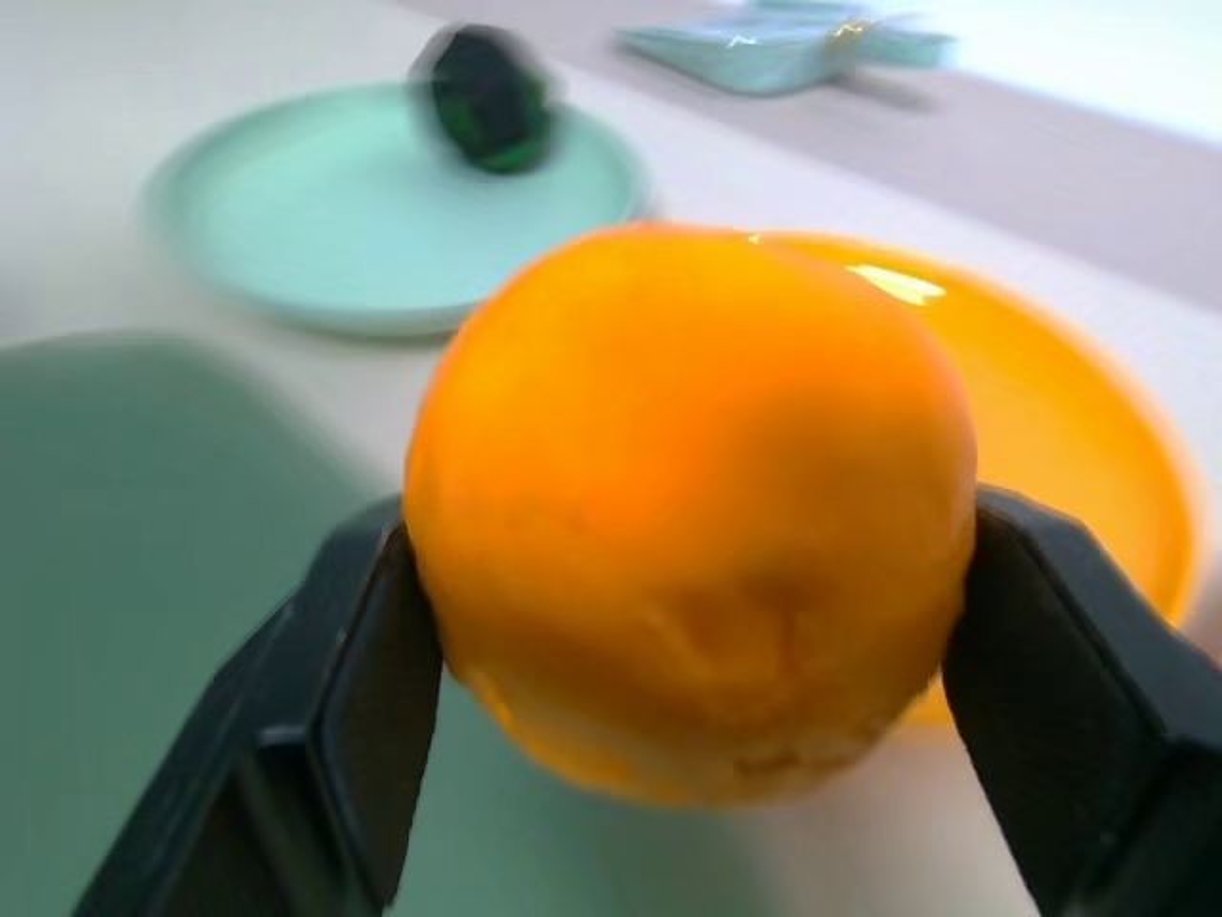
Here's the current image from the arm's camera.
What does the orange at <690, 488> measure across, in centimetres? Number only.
5.8
